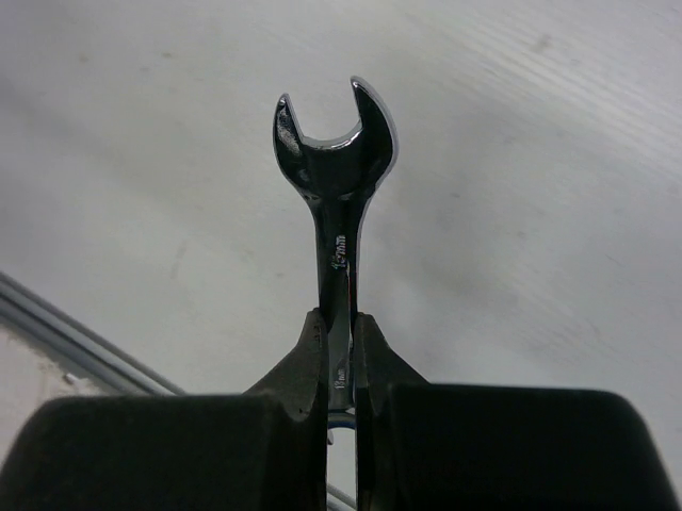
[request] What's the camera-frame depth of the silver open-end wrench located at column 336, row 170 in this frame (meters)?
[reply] 0.111 meters
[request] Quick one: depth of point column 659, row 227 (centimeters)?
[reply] 17.2 centimeters
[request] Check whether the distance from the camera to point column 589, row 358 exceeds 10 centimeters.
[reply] yes
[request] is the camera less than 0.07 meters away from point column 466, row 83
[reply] no
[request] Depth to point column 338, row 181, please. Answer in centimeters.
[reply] 11.3 centimeters
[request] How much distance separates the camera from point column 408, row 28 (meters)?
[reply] 0.171 meters
